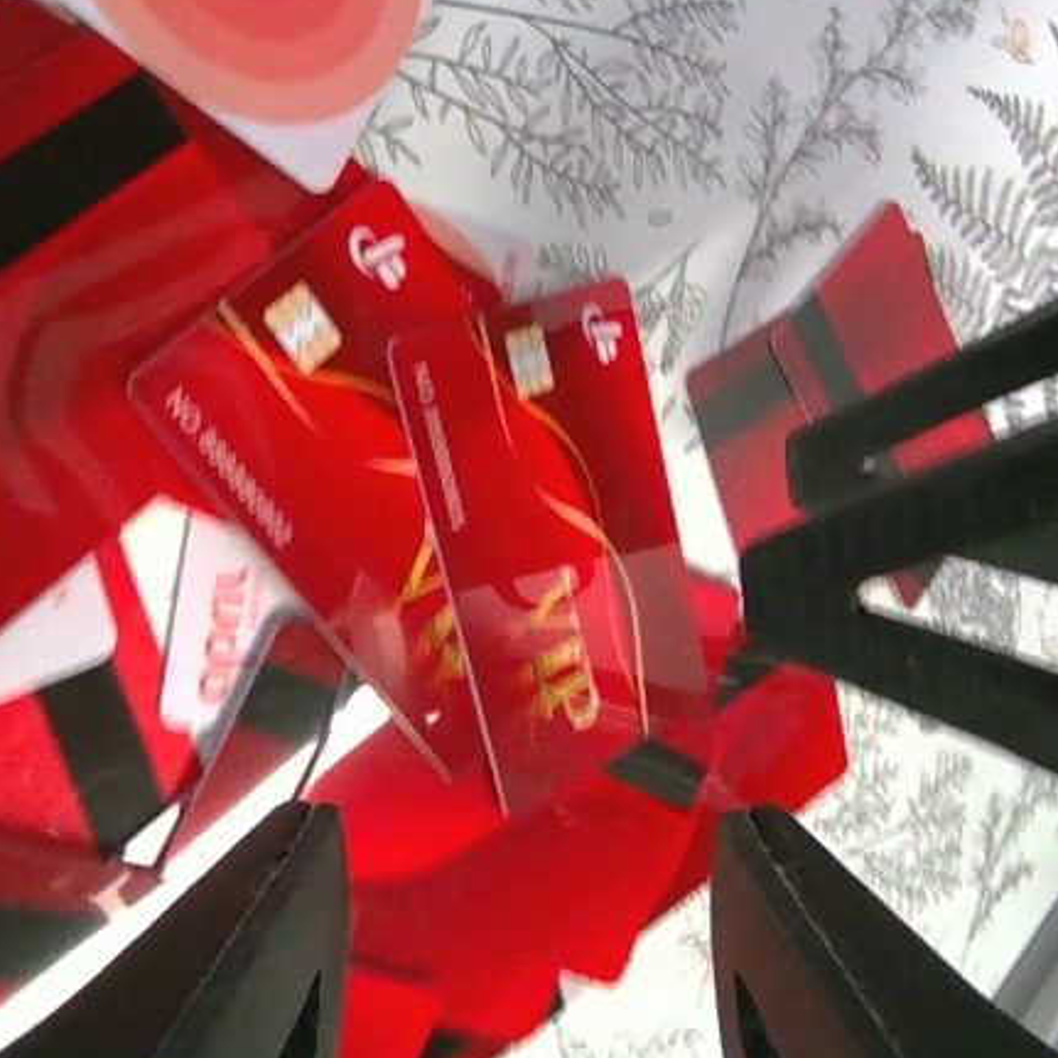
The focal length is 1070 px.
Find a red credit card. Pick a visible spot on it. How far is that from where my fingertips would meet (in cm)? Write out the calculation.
Where the fingertips would meet: at (535, 859), depth ≈ 9.5 cm
Red credit card: at (521, 381), depth ≈ 18.3 cm
Forward = object depth - fingertip depth = 18.3 - 9.5 = 8.8 cm
Right of the fingertips ≈ -0.1 cm
Down from the fingertips ≈ -5.0 cm
Total distance = sqrt(forward^2 + right^2 + down^2) = sqrt(8.8^2 + (-0.1)^2 + (-5.0)^2) = 10.1 cm
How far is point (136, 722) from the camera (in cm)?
15.1
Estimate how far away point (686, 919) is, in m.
0.225
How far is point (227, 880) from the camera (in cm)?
7.5
